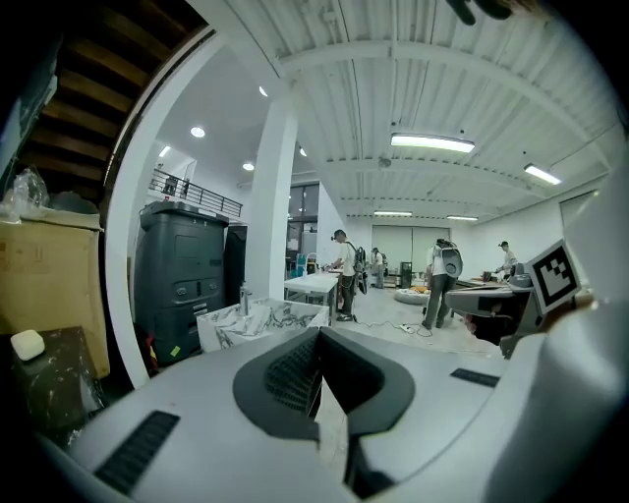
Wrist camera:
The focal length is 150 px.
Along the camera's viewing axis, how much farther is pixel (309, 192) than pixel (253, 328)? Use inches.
250.1 inches

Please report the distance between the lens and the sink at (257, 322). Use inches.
28.3 inches

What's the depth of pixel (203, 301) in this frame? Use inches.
31.4 inches

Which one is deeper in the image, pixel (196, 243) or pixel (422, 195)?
pixel (422, 195)

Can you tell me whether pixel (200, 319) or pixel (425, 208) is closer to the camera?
pixel (200, 319)

